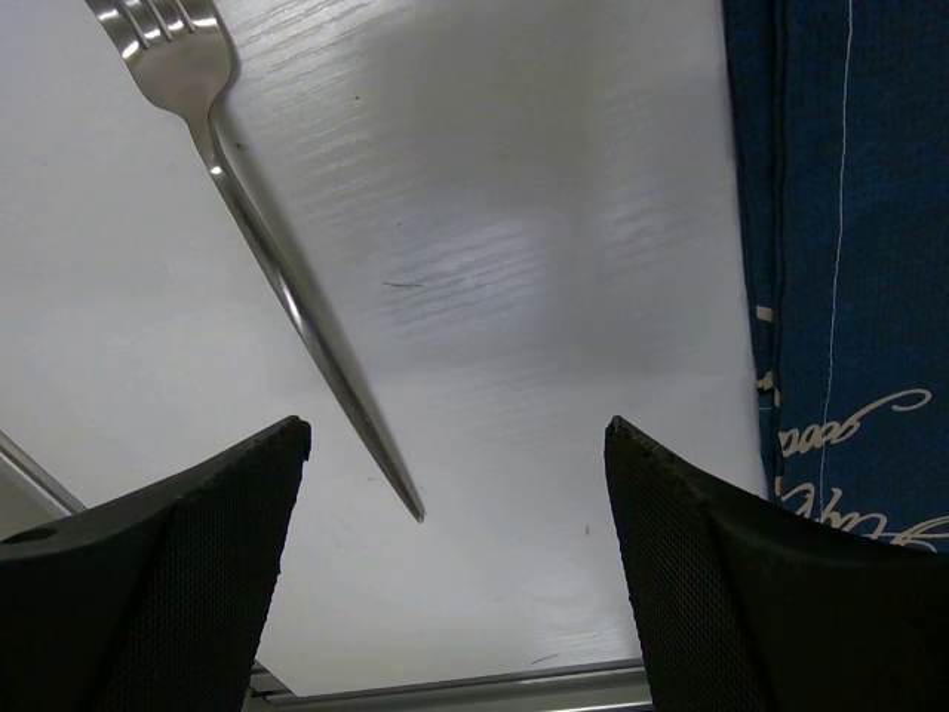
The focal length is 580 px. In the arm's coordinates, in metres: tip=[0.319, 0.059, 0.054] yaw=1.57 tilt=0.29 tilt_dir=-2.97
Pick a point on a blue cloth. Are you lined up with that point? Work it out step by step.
Blue cloth: pixel (838, 80)
Going straight down, the gripper lands at: (463, 333)
Gap right in the image ≈ 0.089 m
Gap up in the image ≈ 0.076 m
Image right, in the arm's axes = (cos(yaw), sin(yaw)) = (cos(1.57), sin(1.57)) = (0.001, 1.000)
Image up, in the arm's axes = (-sin(yaw), cos(yaw)) = (-1.000, 0.001)
Move = gap right × image right + gap up × image up = 0.089 × (0.001, 1.000) + 0.076 × (-1.000, 0.001) = (-0.076, 0.089) m
Goal = tip + move = (0.319, 0.059) + (-0.076, 0.089) = (0.243, 0.148) m
Length of the move = √((-0.076)² + 0.089²) = 0.117 m
Lined up (within 0.02 m)? 0.117 ≥ 0.02, so no
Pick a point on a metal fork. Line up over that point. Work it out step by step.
Metal fork: pixel (172, 43)
Going straight down, the gripper lands at: (463, 333)
Gap right in the image ≈ -0.069 m
Gap up in the image ≈ 0.082 m
Image right, in the arm's axes = (cos(yaw), sin(yaw)) = (cos(1.57), sin(1.57)) = (0.001, 1.000)
Image up, in the arm's axes = (-sin(yaw), cos(yaw)) = (-1.000, 0.001)
Move = gap right × image right + gap up × image up = -0.069 × (0.001, 1.000) + 0.082 × (-1.000, 0.001) = (-0.082, -0.069) m
Goal = tip + move = (0.319, 0.059) + (-0.082, -0.069) = (0.237, -0.010) m
Length of the move = √((-0.082)² + (-0.069)²) = 0.107 m
Lined up already (within 0.02 m)? 0.107 ≥ 0.02, so no
